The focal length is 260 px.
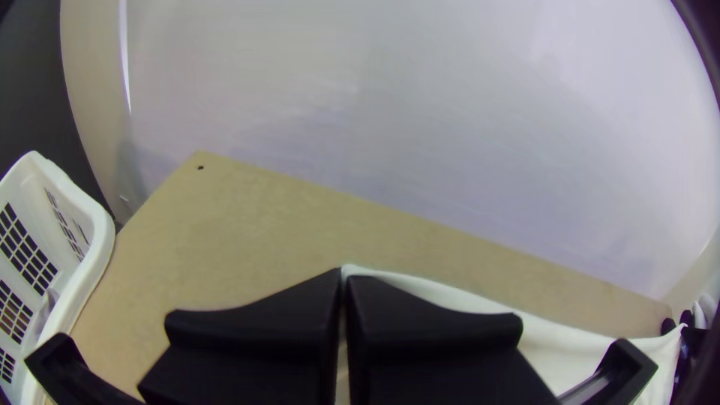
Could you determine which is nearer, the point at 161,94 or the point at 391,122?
the point at 391,122

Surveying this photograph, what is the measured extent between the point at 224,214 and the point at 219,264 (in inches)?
1.92

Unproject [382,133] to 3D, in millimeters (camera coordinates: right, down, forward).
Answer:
(52, -93, 317)

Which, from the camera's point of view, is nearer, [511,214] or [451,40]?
[451,40]

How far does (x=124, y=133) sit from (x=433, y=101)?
2.197 feet

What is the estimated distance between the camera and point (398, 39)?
234 millimetres

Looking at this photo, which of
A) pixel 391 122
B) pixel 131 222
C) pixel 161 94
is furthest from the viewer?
pixel 161 94

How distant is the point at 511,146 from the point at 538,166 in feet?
0.185

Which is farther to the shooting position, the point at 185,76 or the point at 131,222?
the point at 185,76

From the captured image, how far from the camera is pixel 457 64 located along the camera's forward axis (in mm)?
234

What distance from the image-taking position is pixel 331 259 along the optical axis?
7.48 inches

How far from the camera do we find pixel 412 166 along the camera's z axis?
0.336 meters

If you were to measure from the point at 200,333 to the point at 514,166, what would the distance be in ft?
1.209

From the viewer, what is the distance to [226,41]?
0.893ft

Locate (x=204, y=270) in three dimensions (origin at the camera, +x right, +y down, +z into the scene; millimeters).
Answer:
(-98, 45, 162)

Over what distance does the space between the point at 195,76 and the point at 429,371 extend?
43.7 centimetres

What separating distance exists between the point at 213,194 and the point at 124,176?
0.648 meters

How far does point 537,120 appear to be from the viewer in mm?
240

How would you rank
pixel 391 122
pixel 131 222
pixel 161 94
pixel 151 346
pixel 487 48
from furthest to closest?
1. pixel 161 94
2. pixel 391 122
3. pixel 487 48
4. pixel 131 222
5. pixel 151 346

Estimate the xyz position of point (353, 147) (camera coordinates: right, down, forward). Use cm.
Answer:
(1.6, -8.1, 34.0)

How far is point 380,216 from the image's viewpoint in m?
0.230

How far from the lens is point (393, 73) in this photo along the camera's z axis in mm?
262

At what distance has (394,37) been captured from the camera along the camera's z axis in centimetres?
23.3
